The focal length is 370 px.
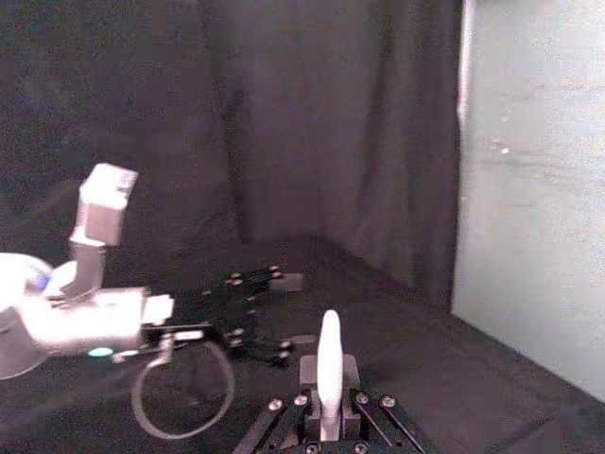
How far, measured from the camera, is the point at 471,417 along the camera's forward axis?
35.8 centimetres

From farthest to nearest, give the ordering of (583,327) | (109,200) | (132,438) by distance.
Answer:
(583,327) > (132,438) > (109,200)

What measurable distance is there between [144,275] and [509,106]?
0.767 metres

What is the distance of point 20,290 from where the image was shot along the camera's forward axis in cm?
30.8

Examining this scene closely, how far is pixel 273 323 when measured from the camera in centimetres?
53.4

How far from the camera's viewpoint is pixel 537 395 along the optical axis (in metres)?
0.369

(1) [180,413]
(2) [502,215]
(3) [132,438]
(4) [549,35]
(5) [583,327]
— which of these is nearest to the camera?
(3) [132,438]

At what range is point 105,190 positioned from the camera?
23.8 cm

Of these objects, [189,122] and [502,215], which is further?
[502,215]

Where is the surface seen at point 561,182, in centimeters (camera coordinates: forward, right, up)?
(63.9, 44.9, 8.0)

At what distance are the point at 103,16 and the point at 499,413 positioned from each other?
0.772 meters

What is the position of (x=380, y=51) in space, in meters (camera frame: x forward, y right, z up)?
(0.743, 0.158, 0.354)

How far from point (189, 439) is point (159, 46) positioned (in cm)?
60.6

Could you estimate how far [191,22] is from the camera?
2.106ft

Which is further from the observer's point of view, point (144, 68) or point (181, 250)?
point (181, 250)

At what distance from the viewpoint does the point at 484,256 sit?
0.812 metres

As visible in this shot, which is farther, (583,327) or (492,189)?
(492,189)

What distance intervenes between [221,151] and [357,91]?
305 mm

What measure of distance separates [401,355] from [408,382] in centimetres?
4.3

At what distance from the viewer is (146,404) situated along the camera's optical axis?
0.390 meters

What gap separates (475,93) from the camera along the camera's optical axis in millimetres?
750

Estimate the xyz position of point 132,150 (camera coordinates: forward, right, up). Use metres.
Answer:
(0.681, -0.311, 0.142)

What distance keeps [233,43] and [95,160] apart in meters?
0.327
